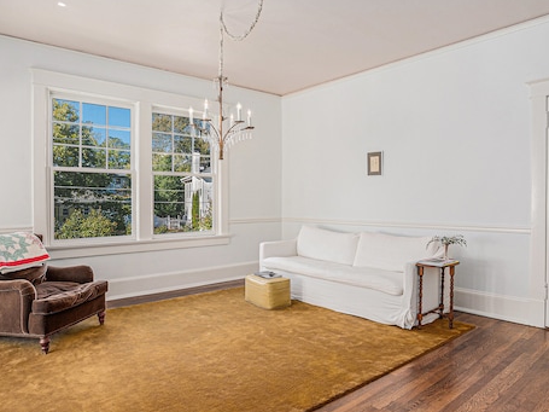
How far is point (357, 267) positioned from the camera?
4.50 meters

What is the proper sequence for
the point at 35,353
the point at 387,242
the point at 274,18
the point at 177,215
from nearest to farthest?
the point at 35,353 < the point at 274,18 < the point at 387,242 < the point at 177,215

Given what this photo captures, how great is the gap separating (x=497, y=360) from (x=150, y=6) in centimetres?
397

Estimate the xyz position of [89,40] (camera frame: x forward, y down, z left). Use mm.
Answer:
(4146, -1725, 1930)

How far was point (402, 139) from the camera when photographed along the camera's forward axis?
4886 millimetres

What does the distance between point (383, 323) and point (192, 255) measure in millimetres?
2704

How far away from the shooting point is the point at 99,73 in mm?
4636

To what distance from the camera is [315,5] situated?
11.3 ft

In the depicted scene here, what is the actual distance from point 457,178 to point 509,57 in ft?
4.14

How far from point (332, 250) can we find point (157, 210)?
7.60 ft

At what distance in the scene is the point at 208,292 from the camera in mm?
5032

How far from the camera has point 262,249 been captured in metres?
5.18

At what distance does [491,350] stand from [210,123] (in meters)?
4.21

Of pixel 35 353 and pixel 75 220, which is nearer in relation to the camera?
pixel 35 353

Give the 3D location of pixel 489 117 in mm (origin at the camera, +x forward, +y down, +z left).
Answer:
(4131, -895, -2177)

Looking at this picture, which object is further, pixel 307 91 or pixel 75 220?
pixel 307 91

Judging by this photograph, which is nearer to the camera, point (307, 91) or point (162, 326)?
point (162, 326)

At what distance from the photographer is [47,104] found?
14.1 ft

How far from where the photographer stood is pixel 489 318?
4086 mm

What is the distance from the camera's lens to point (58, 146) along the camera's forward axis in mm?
4458

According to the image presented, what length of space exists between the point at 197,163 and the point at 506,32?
389 cm

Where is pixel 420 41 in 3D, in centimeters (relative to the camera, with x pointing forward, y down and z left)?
(426, -173, -153)

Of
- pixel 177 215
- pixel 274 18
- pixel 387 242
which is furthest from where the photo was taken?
pixel 177 215
